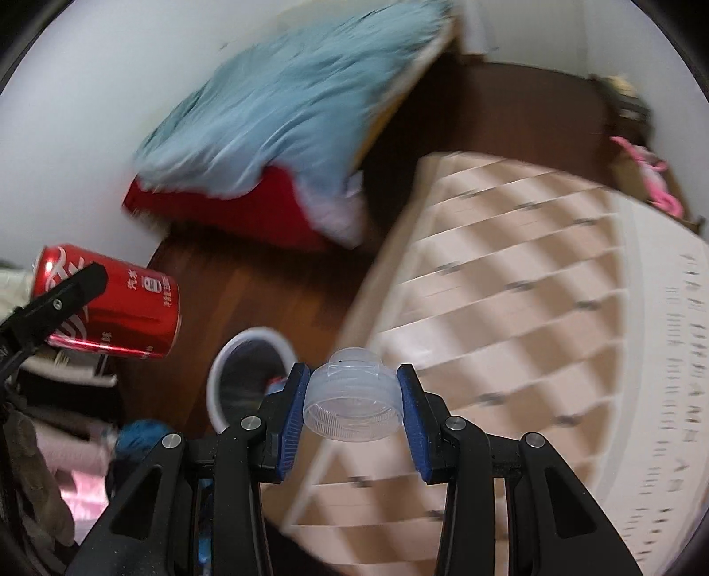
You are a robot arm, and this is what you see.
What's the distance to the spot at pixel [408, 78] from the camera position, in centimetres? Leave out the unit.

58.1

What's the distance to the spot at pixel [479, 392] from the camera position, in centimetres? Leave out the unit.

22.1

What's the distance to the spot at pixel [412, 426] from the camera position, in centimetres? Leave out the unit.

8.6

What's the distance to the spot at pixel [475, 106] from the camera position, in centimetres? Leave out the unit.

109.1

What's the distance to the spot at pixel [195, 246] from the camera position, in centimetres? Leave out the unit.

134.9

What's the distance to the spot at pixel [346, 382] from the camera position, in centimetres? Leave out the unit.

10.5

